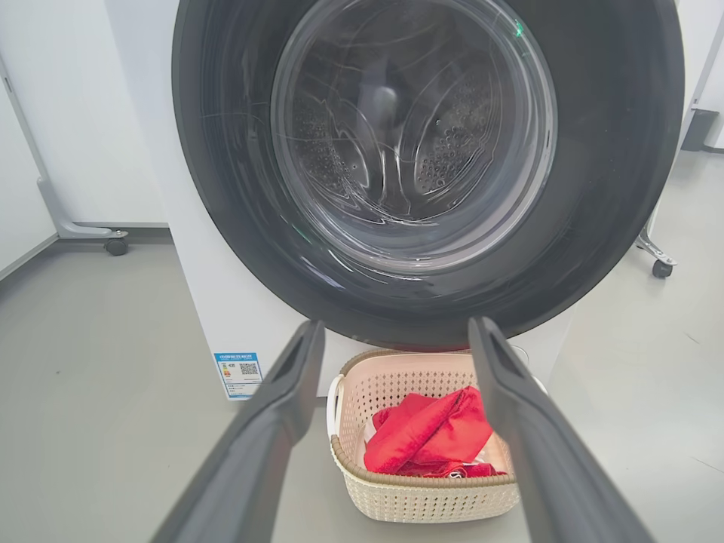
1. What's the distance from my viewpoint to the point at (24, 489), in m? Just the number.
0.425
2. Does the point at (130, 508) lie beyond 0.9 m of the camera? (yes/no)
No
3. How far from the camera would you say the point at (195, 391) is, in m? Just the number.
0.578
